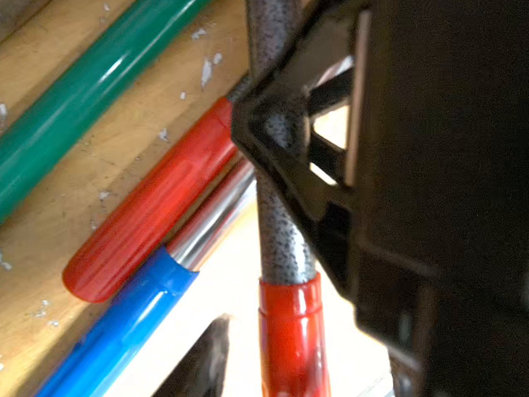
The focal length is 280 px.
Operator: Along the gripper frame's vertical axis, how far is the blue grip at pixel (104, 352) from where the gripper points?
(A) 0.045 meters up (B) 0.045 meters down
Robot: B
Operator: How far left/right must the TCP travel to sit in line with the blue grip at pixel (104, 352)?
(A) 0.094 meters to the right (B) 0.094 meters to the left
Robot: B
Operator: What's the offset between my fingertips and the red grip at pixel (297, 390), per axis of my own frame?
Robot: 0.001 meters to the left / 0.013 meters down / 0.011 meters back.
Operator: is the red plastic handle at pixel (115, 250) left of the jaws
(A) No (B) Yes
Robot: B
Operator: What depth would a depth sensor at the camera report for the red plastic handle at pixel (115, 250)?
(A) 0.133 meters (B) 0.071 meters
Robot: A
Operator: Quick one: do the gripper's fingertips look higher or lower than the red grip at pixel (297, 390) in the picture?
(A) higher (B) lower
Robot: A
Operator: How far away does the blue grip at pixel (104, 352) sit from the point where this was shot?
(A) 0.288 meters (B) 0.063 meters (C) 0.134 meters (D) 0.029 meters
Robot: C
